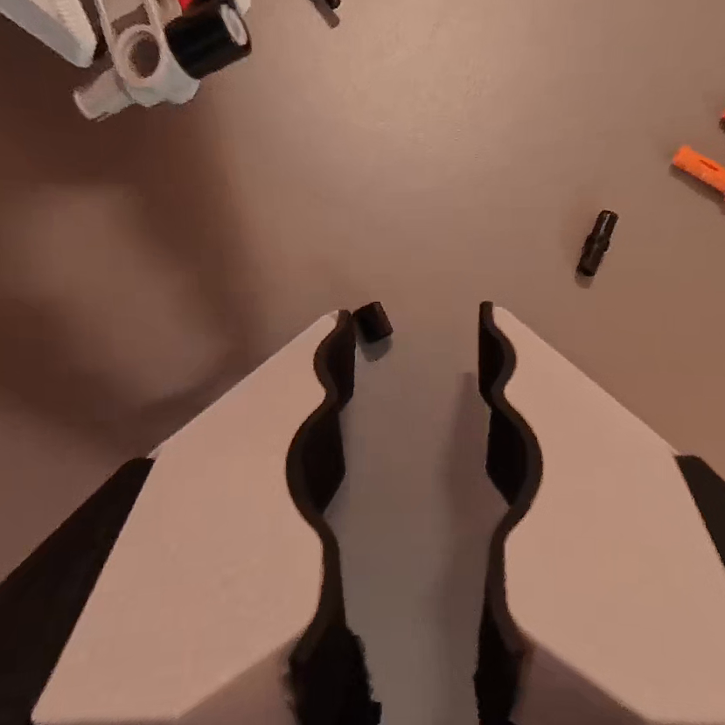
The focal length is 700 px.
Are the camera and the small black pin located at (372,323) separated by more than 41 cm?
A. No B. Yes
A
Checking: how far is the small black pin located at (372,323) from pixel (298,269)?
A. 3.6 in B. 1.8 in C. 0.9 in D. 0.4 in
C
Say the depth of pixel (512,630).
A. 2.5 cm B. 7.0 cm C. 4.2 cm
B
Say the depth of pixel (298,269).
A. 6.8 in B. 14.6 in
A
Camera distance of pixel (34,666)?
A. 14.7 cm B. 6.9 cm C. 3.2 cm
B
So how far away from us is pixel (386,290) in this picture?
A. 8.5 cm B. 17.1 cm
B
